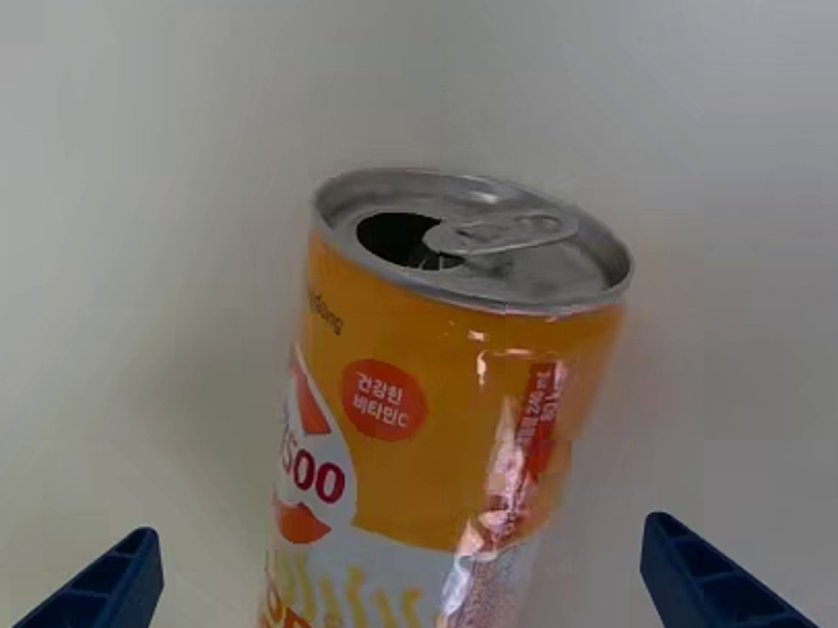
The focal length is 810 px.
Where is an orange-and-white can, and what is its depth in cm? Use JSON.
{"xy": [426, 498], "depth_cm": 12.5}
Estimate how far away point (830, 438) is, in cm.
15.1
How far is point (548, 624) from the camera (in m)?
0.193
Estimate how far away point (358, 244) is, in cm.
12.5
